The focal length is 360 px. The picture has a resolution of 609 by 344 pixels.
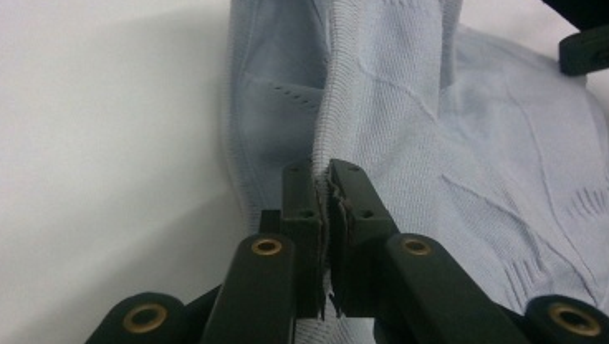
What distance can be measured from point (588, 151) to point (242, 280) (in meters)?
0.285

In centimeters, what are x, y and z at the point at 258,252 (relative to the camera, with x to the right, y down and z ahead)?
(-0.9, 1.6, 7.2)

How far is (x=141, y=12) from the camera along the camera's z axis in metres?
0.204

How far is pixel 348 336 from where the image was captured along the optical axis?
0.098m

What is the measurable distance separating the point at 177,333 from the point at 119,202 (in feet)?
0.353

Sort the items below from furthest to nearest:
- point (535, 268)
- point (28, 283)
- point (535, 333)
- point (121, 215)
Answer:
point (535, 268) > point (121, 215) > point (28, 283) > point (535, 333)

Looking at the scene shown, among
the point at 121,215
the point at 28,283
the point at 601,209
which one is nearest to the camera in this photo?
the point at 28,283

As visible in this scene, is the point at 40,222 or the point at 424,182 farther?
the point at 424,182

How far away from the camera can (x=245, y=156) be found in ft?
0.547

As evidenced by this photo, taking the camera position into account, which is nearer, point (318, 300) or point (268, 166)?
point (318, 300)

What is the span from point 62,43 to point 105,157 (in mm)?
72

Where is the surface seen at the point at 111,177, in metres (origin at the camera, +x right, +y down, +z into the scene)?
(-0.083, 0.003, 0.149)

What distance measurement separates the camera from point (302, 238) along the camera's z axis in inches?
3.19

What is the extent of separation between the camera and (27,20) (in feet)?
0.576

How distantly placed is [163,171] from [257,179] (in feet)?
0.140

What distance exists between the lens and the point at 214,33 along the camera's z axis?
0.706 ft

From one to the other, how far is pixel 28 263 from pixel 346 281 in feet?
0.383

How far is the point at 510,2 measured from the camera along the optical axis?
38.4cm

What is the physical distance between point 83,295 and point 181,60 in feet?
0.421

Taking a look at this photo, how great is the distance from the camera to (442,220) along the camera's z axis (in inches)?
7.32

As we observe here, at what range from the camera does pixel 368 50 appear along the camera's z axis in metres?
0.152

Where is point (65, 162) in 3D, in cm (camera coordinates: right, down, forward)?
(-10.1, -0.4, 14.6)

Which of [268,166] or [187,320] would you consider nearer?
[187,320]
